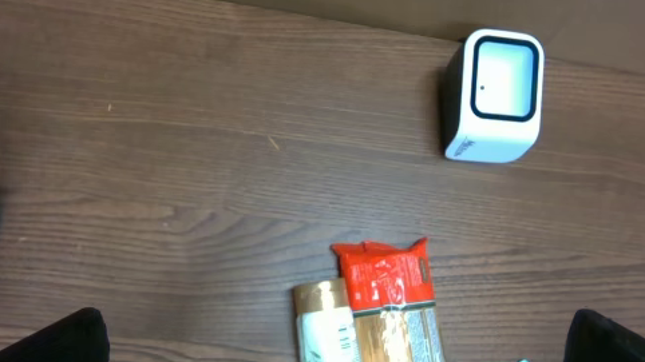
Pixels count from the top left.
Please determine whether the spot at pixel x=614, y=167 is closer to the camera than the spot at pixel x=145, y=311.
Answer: No.
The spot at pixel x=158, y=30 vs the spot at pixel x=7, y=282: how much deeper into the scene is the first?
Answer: Roughly 4.0 inches.
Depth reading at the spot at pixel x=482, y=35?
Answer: Roughly 17.3 inches.
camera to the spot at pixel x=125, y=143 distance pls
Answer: Roughly 17.5 inches.
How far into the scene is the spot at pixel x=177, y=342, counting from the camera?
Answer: Roughly 15.5 inches.
